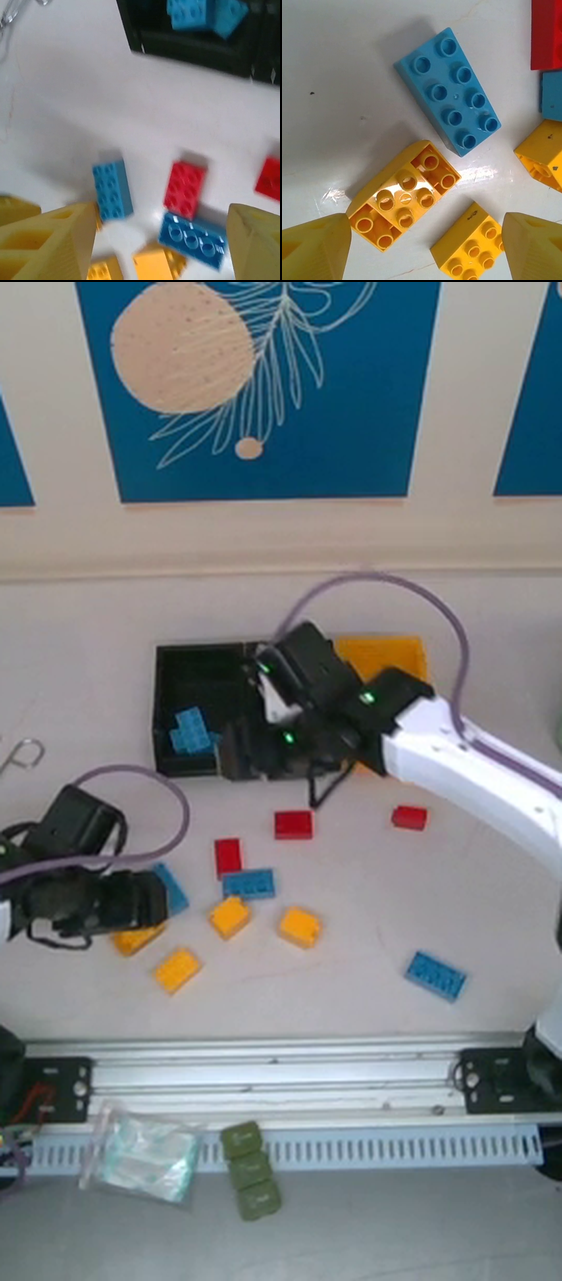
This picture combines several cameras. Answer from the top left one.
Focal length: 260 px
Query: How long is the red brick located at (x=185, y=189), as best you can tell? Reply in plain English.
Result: Around 5.0 cm long.
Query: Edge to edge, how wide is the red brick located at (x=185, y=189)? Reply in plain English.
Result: It measures about 3.3 cm.
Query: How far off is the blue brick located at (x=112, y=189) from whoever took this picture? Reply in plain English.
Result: About 27.8 cm from the camera.
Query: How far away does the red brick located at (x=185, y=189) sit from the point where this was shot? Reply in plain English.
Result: Close to 24.3 cm.
